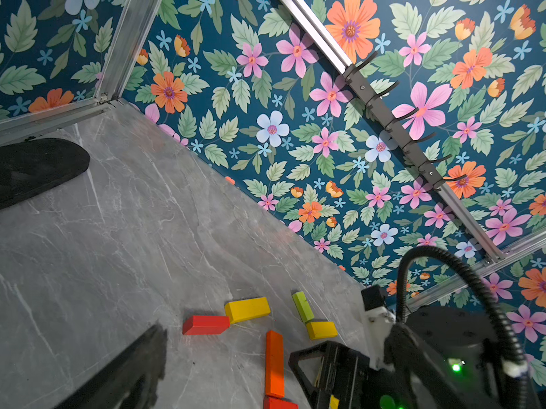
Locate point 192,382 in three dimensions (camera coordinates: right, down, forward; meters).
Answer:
(-0.103, 0.215, 0.297)

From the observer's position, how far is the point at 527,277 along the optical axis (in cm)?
67.2

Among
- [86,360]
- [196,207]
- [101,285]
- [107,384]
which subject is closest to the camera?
[107,384]

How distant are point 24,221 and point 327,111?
1.877 feet

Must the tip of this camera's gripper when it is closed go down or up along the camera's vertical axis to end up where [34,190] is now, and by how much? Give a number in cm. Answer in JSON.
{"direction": "up", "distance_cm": 6.8}

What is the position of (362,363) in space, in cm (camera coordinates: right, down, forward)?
(9.8, 16.1, 24.2)

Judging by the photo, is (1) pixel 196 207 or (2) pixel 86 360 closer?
(2) pixel 86 360

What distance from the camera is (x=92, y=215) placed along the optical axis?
0.34 m

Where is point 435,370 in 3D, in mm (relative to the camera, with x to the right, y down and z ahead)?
(49, 47, 67)

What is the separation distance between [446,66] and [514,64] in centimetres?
13.9

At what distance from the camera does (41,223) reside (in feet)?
0.97

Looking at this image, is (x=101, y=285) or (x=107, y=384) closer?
(x=107, y=384)

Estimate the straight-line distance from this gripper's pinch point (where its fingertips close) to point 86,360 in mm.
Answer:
271

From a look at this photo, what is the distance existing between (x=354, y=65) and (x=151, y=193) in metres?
0.48

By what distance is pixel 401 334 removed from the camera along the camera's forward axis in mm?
85

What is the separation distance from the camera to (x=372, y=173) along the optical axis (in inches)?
25.69

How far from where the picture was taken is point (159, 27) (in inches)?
20.17

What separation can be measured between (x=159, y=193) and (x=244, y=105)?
0.29 meters

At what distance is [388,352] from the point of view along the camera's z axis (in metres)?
0.10

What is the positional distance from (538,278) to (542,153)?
1.166 feet

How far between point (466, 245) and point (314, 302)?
1.962ft

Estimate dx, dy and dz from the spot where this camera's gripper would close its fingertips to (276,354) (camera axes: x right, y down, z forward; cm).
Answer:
(0.3, 19.0, 29.6)

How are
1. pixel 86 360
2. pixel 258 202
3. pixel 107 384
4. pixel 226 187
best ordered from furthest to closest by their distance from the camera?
pixel 258 202, pixel 226 187, pixel 86 360, pixel 107 384

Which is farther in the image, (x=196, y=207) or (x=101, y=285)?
(x=196, y=207)

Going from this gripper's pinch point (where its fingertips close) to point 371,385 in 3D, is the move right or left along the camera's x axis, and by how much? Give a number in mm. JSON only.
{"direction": "right", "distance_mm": 97}

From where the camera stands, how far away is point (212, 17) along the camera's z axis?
1.614ft

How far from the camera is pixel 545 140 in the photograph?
548 millimetres
